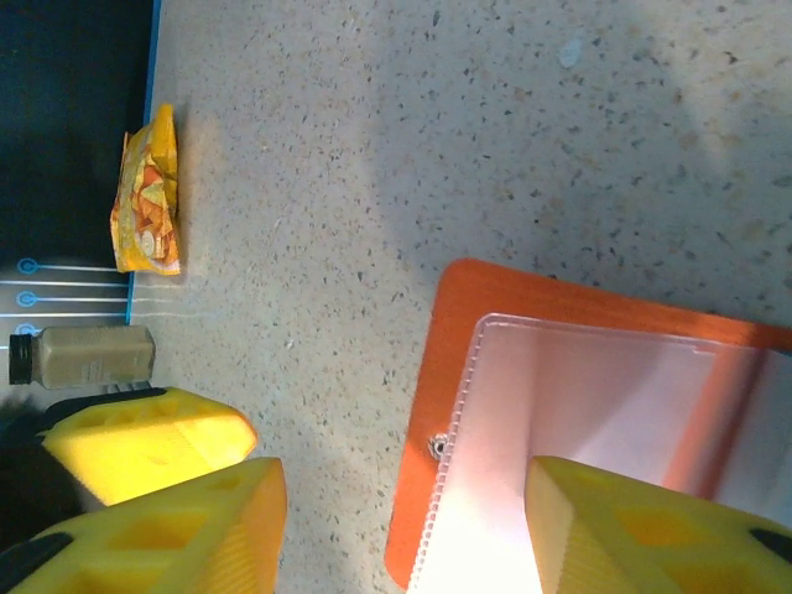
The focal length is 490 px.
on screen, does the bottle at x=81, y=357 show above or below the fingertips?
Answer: above
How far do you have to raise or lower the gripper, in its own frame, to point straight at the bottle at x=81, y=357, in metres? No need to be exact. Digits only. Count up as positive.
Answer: -0.15
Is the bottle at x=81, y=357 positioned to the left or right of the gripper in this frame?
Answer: left
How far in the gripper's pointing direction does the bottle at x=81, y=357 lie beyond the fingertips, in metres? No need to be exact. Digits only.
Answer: 0.28
